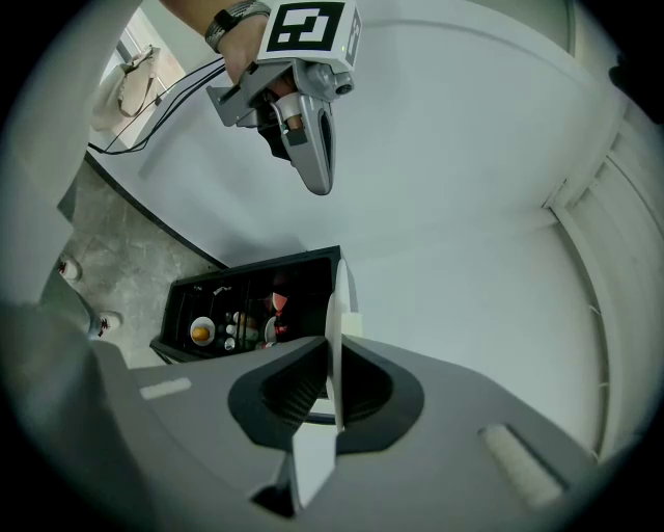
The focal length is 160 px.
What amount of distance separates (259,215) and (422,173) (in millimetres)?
772

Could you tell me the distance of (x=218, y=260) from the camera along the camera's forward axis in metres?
1.036

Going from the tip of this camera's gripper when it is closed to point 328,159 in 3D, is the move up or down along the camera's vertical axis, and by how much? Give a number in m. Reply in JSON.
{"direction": "up", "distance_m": 0.166}

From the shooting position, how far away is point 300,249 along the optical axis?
98.0 centimetres

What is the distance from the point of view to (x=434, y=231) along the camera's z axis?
33.20 inches

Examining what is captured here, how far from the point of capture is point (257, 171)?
0.541m

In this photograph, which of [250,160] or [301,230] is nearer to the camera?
[250,160]

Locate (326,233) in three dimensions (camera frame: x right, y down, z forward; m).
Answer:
(-0.037, -0.163, 0.858)

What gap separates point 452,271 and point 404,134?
70.6 centimetres

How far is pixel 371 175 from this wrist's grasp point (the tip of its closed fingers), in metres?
0.632

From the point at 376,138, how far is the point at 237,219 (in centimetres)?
74.6

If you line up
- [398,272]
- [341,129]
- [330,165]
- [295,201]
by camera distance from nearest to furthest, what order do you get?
[330,165] < [341,129] < [295,201] < [398,272]

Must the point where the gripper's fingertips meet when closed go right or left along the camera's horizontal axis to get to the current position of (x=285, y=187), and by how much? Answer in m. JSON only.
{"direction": "left", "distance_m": 0.192}

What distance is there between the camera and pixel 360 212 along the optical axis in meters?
0.735

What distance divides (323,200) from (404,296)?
61.6 cm

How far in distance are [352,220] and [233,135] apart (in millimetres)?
627

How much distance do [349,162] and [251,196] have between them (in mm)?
450

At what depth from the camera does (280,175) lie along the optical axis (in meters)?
0.563

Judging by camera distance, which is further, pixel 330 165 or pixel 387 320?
pixel 387 320

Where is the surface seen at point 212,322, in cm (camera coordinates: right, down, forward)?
(-65.2, 32.3, 69.5)

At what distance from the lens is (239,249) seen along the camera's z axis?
0.959 metres

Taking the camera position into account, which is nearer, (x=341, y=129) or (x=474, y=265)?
(x=341, y=129)

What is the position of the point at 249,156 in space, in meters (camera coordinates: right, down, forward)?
(-0.313, -0.399, 0.483)

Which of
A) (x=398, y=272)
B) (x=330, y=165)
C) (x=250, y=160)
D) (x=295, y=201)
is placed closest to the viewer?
(x=330, y=165)

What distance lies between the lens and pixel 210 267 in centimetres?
108.9

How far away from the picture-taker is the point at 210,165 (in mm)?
482

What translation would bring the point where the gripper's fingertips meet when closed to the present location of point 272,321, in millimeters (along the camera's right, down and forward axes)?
(-268, 214, 556)
